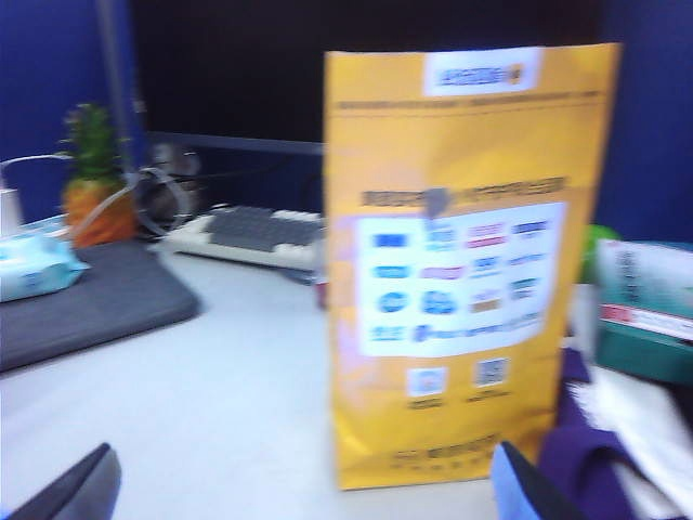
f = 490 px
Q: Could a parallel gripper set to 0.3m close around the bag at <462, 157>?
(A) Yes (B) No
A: A
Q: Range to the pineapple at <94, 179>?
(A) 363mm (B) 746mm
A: B
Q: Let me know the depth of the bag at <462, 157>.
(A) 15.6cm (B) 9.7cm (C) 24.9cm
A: C
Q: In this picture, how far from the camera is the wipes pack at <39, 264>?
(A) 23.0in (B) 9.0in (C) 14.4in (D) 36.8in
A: A
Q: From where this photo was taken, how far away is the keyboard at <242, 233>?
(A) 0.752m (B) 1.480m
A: A
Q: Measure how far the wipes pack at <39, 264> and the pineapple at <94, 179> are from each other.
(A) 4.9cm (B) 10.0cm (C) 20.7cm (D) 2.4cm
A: C
